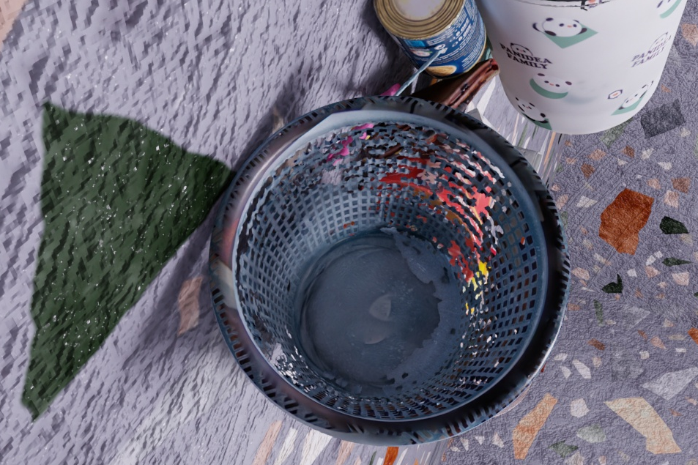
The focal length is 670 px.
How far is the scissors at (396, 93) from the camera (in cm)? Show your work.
Edges: (442, 46), (342, 154)
True size across the line of sight ≈ 12.1 cm
Size in the image = √((442 - 342)² + (154 - 46)²) = 147 px
Distance = focal length · true size / size in the image = 670 · 12.1 / 147 = 55.1 cm
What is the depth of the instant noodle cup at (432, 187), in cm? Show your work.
Edges: (369, 153), (496, 254)
True size across the line of sight ≈ 15.9 cm
Size in the image = √((496 - 369)² + (254 - 153)²) = 162 px
Distance = focal length · true size / size in the image = 670 · 15.9 / 162 = 65.8 cm
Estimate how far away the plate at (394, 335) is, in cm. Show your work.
Edges: (305, 325), (463, 325)
True size across the line of sight ≈ 18.8 cm
Size in the image = 463 - 305 = 158 px
Distance = focal length · true size / size in the image = 670 · 18.8 / 158 = 79.7 cm
